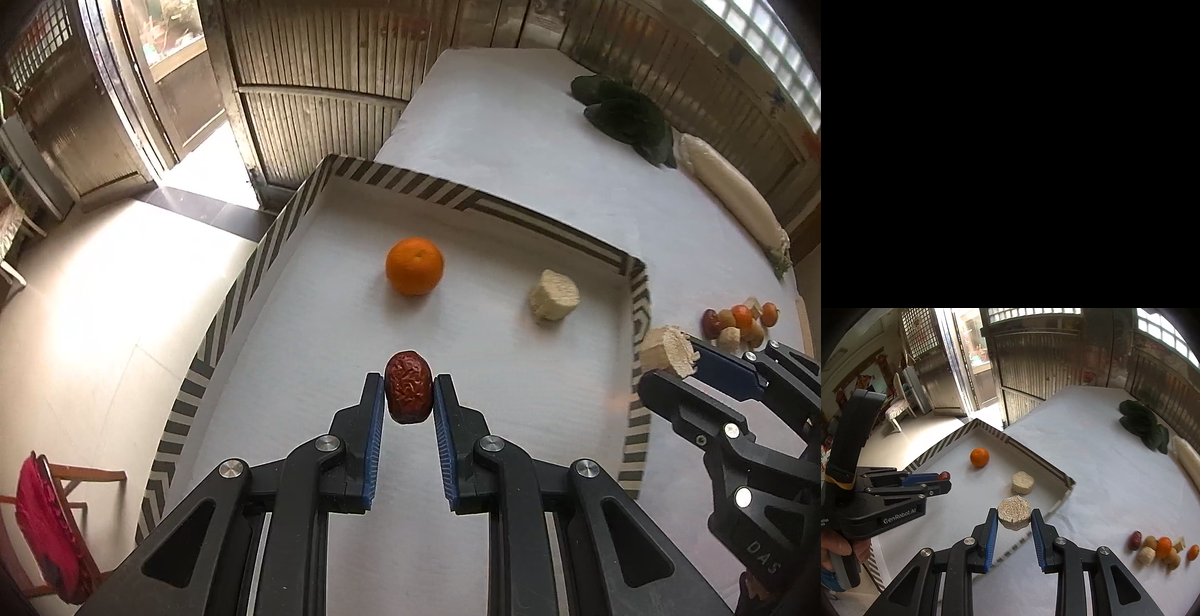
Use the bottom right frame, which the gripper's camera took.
(1) Is the pale slice located at (1014,515) small enough across to fit a 46 millimetres opening? Write 1 for yes and 0 for no.
Solution: 1
(2) Given the white worktop located at (1093,455) and the pale slice located at (1014,515), return the one farther from the camera.
Solution: white worktop
